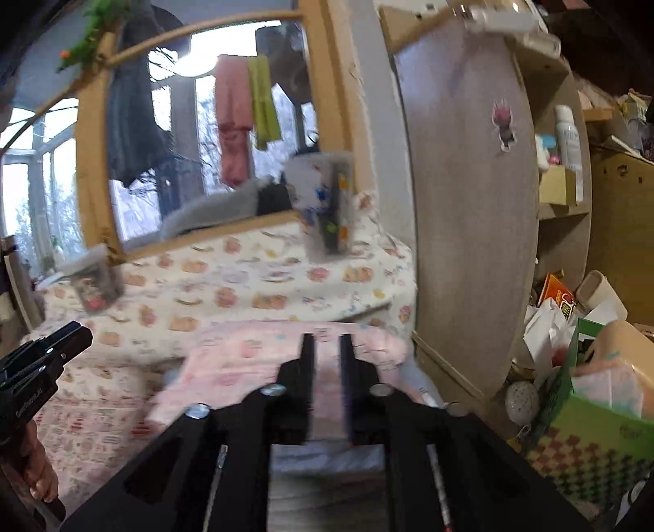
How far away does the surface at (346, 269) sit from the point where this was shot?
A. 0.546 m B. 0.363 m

B.

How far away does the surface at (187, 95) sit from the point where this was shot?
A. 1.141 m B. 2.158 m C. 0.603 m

A.

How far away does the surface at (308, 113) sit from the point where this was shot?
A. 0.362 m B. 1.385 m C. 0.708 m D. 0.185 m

B.

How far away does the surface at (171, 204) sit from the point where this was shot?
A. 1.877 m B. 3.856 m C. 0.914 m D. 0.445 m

C.

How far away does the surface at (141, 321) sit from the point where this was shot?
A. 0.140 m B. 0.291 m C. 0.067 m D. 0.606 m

B.

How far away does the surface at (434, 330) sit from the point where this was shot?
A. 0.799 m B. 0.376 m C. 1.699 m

B.

